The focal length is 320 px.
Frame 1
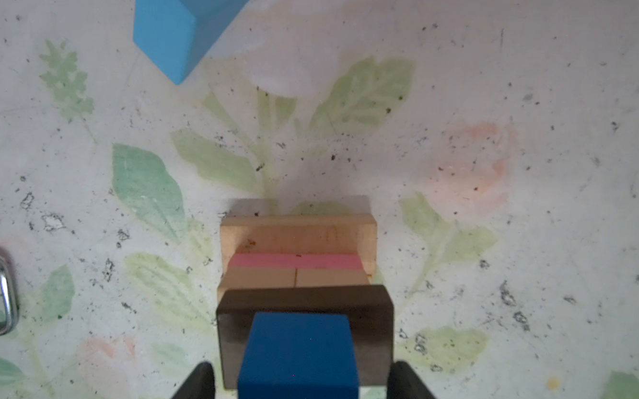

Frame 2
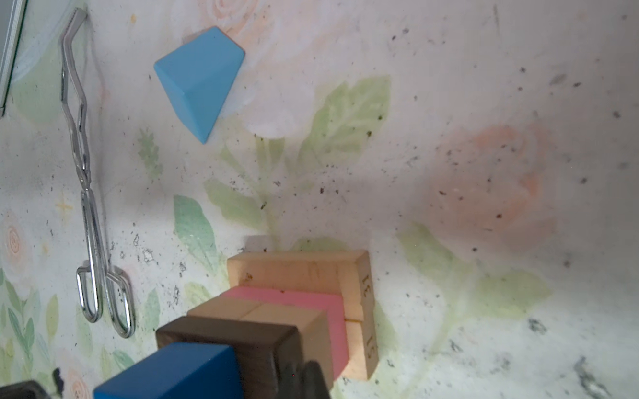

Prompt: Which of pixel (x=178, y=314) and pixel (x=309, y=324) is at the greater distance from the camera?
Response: pixel (x=178, y=314)

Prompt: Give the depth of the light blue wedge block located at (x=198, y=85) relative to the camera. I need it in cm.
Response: 15.6 cm

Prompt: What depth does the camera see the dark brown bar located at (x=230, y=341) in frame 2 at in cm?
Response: 10.3 cm

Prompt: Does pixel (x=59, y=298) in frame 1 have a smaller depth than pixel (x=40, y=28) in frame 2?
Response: yes

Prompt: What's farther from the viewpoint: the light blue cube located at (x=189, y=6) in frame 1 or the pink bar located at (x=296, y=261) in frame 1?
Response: the pink bar

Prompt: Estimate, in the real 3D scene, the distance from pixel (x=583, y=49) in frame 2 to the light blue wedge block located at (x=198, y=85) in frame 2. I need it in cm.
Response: 15.1 cm

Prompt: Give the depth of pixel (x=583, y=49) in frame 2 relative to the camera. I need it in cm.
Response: 10.5 cm

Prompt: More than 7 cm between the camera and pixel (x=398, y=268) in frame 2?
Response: yes

